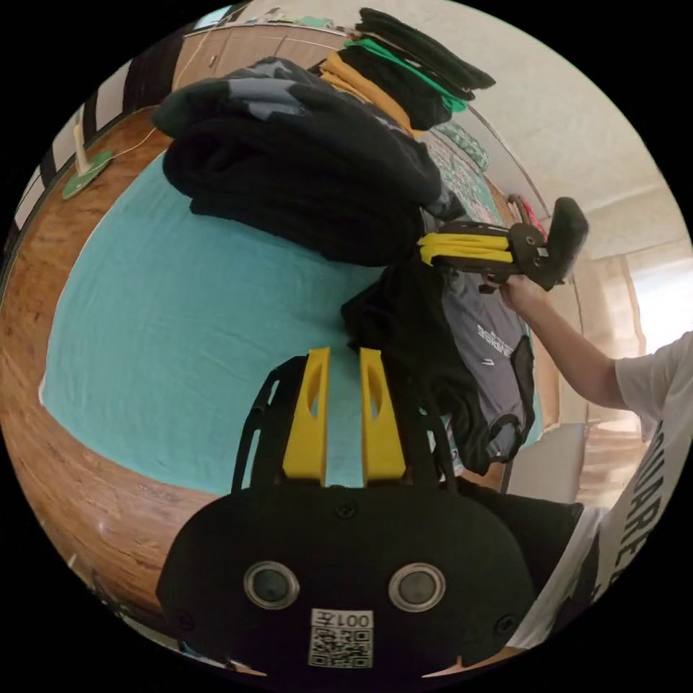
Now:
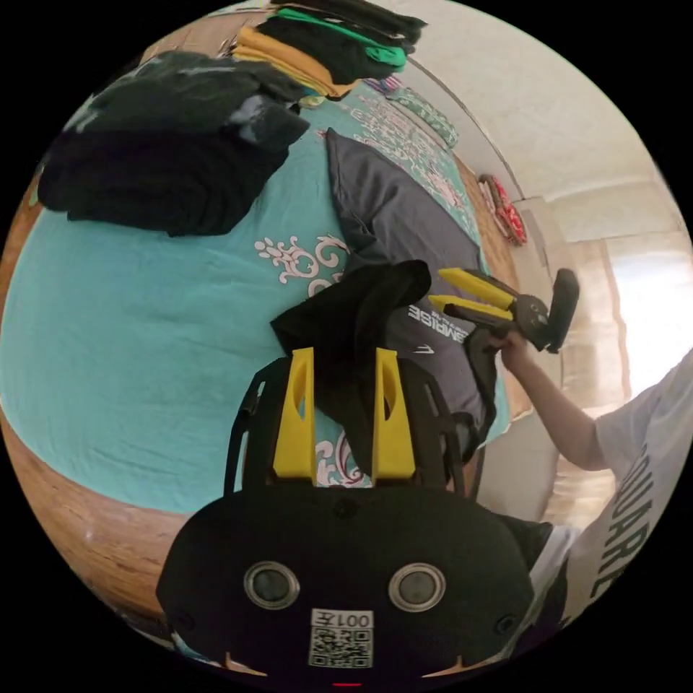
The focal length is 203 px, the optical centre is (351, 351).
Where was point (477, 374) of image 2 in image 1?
[520, 384]
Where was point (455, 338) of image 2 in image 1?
[504, 353]
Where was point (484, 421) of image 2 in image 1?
[525, 425]
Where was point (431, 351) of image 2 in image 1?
[492, 363]
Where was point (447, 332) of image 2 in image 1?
[499, 348]
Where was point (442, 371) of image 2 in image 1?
[497, 379]
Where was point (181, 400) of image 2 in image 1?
[344, 395]
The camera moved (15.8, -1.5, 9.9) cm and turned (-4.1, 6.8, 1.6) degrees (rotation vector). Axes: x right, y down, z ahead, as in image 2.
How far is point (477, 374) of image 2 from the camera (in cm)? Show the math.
Same point in image 1: (520, 384)
Lens distortion: too large to triangulate
Depth by eye ≈ 58.8 cm
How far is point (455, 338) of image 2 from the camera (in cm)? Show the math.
Same point in image 1: (504, 353)
Lens distortion: too large to triangulate
Depth by eye ≈ 55.3 cm
